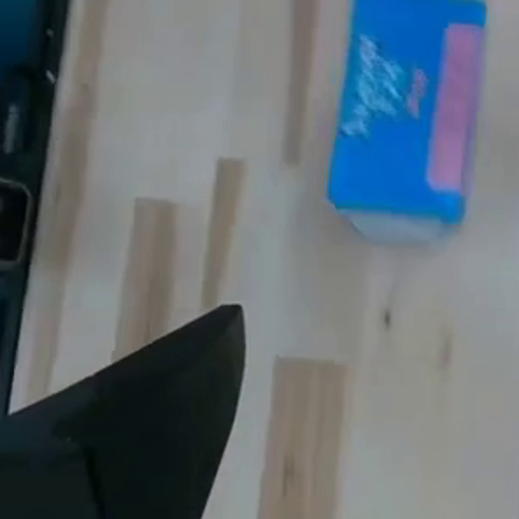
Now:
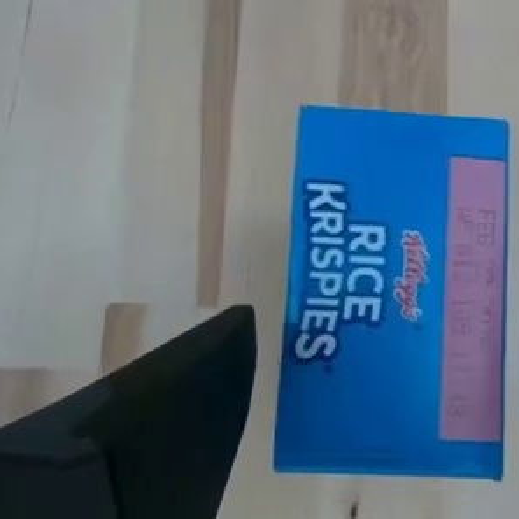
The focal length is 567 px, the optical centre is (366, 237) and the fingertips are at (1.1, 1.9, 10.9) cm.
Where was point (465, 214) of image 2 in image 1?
[454, 60]
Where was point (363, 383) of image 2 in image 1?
[386, 161]
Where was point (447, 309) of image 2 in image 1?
[437, 112]
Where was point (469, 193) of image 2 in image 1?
[458, 47]
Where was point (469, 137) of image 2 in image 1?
[462, 11]
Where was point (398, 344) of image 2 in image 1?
[406, 131]
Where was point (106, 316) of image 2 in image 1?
[216, 167]
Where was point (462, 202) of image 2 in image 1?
[453, 52]
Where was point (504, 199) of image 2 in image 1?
[481, 52]
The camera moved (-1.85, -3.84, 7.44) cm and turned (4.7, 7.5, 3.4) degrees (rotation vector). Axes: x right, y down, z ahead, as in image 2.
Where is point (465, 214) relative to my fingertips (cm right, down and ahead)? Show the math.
In image 1: (454, 60)
Lens distortion: small
With the camera's turn undone = (454, 60) rotated by (-4.7, -7.5, -3.4) degrees = (369, 109)
Disparity in y = 109 - 214 = -105 px
Pixels from centre = 109 - 237 = -128 px
Depth = (focal length × move down - pixels from centre × move ahead) / disparity = (567 × (-3.84) - (-128) × 7.44) / (-105) = (-2177.28 - (-952.32)) / (-105) = -1224.96 / (-105) = 11.7 cm
Right of the camera = (x - centre x) × depth / focal length = (465 - 366) × 11.7 / 567 = 2.0 cm
Down from the camera = (y - centre y) × depth / focal length = (214 - 237) × 11.7 / 567 = -0.5 cm
From the fingertips = (right, down, depth) - fingertips = (2.0, -0.5, 11.7) - (1.1, 1.9, 10.9) = (0.9, -2.4, 0.8) cm
Is that point where the fingertips would close? no
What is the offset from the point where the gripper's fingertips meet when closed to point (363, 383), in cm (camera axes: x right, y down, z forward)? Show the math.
In image 1: (386, 161)
Lens distortion: small
With the camera's turn undone = (386, 161) rotated by (-4.7, -7.5, -3.4) degrees = (309, 209)
Disparity in y = 209 - 383 = -174 px
Pixels from centre = 209 - 237 = -28 px
Depth = (focal length × move down - pixels from centre × move ahead) / disparity = (567 × (-3.84) - (-28) × 7.44) / (-174) = (-2177.28 - (-208.32)) / (-174) = -1968.96 / (-174) = 11.3 cm
Right of the camera = (x - centre x) × depth / focal length = (363 - 366) × 11.3 / 567 = -0.1 cm
Down from the camera = (y - centre y) × depth / focal length = (383 - 237) × 11.3 / 567 = 2.9 cm
From the fingertips = (right, down, depth) - fingertips = (-0.1, 2.9, 11.3) - (1.1, 1.9, 10.9) = (-1.2, 1.0, 0.4) cm
Is that point where the fingertips would close? maybe
